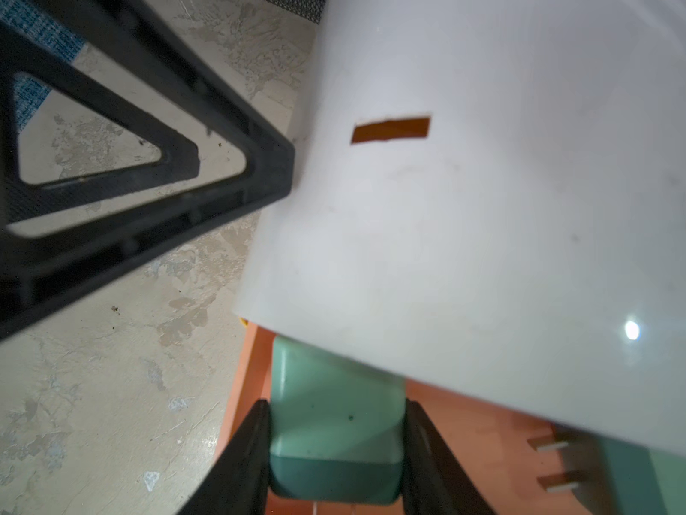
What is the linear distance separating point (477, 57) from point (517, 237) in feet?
0.153

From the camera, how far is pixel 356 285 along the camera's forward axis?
7.0cm

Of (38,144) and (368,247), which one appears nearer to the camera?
(368,247)

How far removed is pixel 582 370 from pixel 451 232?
3.4 centimetres

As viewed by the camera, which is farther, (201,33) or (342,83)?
(201,33)

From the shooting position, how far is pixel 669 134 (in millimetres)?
64

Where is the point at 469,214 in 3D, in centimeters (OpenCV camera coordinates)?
(2.9, -0.9, 6.6)

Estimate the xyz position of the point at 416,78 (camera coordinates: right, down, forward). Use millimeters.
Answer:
(20, -46, 80)

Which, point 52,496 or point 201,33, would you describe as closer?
point 52,496

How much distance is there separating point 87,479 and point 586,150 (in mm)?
457

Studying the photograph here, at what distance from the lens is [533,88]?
7.1 centimetres

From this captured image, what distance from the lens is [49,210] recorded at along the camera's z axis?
0.114 meters

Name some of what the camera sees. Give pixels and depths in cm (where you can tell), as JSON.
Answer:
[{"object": "open peach drawer", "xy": [465, 428]}, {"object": "green plug", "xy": [334, 428], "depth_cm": 8.4}]

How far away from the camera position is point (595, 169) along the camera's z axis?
0.063 meters

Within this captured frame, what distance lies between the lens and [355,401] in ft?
0.280

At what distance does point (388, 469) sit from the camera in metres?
0.083

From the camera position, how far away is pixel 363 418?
0.278ft
